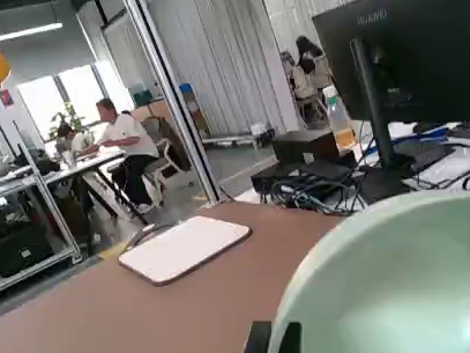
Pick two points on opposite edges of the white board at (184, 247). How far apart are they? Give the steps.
Actual span ≈ 24.8 cm
Edges: (135, 272), (233, 223)
Span in pixels = √((233 - 135)² + (272 - 223)²) = 110 px
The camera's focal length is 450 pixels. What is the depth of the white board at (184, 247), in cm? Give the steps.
Depth = focal length · actual span / span in pixels = 450 · 24.8 / 110 = 101.5 cm
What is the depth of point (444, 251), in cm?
16.6
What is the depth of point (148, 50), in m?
1.212
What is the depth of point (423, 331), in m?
0.181
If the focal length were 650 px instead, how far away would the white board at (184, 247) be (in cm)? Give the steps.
Depth = focal length · actual span / span in pixels = 650 · 24.8 / 110 = 146.5 cm
